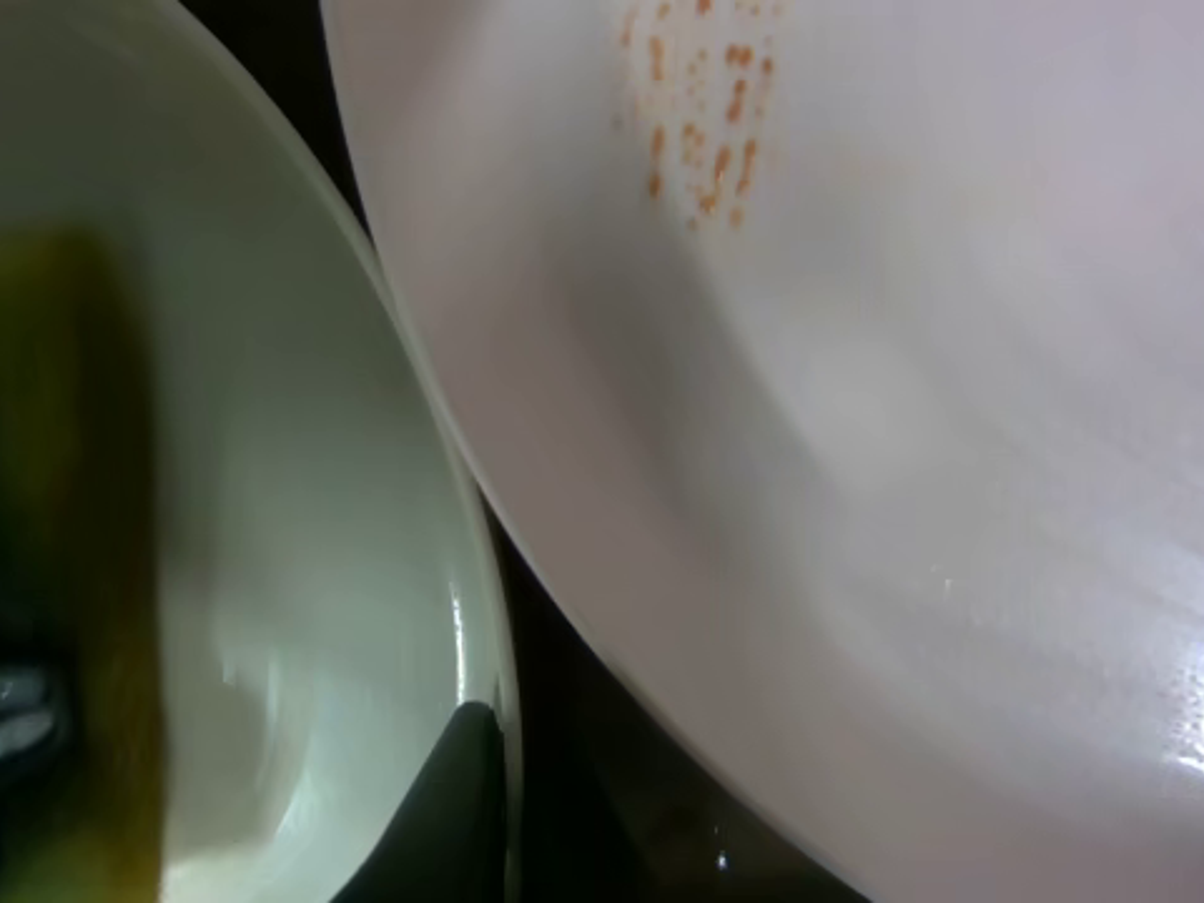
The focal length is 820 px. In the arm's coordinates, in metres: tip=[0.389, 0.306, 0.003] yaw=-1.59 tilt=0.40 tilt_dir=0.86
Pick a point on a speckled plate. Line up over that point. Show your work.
Speckled plate: pixel (851, 264)
Spot straight below the gripper: (527, 712)
Offset right in the image ≈ 0.034 m
Offset up in the image ≈ 0.056 m
Image right, in the arm's axes = (cos(yaw), sin(yaw)) = (cos(-1.59), sin(-1.59)) = (-0.019, -1.000)
Image up, in the arm's axes = (-sin(yaw), cos(yaw)) = (1.000, -0.019)
Move = offset right × image right + offset up × image up = 0.034 × (-0.019, -1.000) + 0.056 × (1.000, -0.019) = (0.055, -0.035) m
Goal = tip + move = (0.389, 0.306) + (0.055, -0.035) = (0.444, 0.271) m
Length of the move = √(0.055² + (-0.035)²) = 0.065 m
Lined up before moving (within 0.02 m)? 0.065 ≥ 0.02, so no
